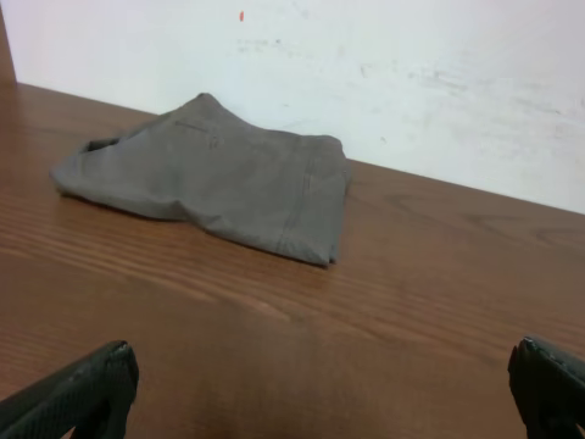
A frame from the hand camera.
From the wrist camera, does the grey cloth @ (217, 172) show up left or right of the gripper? left
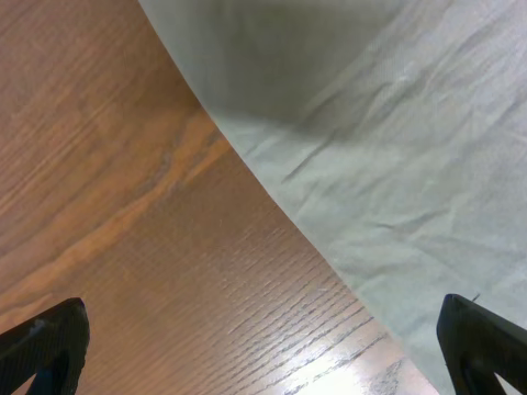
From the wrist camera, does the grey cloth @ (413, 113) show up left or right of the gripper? right
